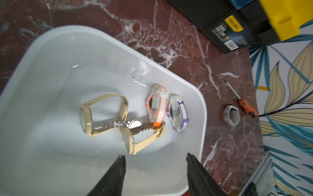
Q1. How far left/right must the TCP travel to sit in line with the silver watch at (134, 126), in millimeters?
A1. left: 36 mm

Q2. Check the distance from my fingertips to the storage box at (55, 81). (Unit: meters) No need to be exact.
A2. about 0.15 m

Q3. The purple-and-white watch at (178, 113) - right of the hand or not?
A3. yes

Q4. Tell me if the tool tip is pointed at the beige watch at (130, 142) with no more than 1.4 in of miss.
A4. no

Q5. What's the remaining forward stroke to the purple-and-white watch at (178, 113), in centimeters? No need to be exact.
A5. about 12 cm

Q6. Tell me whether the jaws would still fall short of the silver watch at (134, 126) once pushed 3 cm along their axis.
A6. yes

